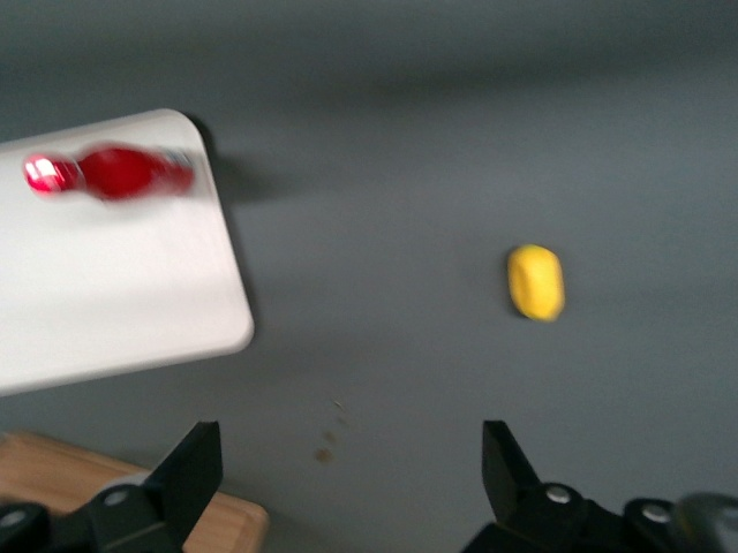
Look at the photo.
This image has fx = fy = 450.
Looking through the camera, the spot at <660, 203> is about 47.0 centimetres away.
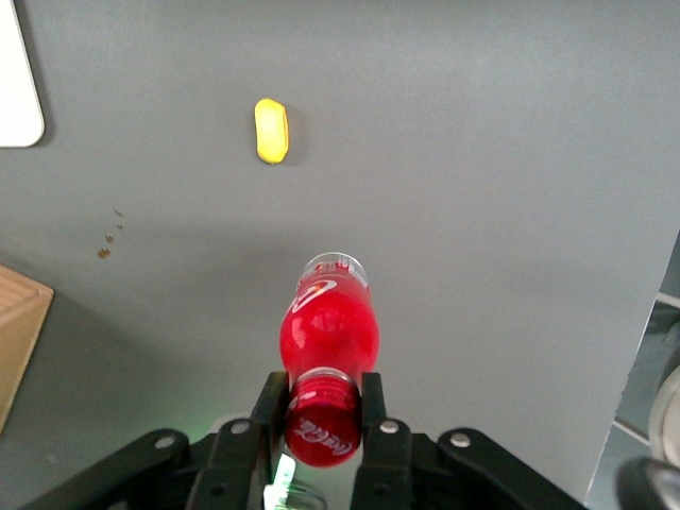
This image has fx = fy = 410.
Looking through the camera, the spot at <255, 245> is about 62.6 centimetres away.
